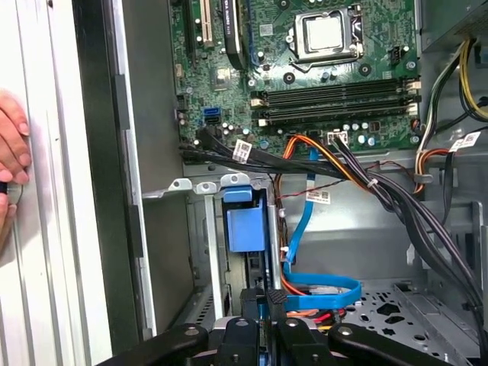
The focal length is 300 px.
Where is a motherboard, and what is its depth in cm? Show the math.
Pixel: (270, 70)
Opposite edges: (175, 77), (418, 77)
Apparent size = 418 - 175 = 243 px
Actual size ≈ 24.5 cm
Depth = focal length · actual size / apparent size = 300 · 24.5 / 243 = 30.2 cm
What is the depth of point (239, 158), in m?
0.256
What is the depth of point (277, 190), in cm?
26.5
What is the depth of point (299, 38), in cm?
30.2
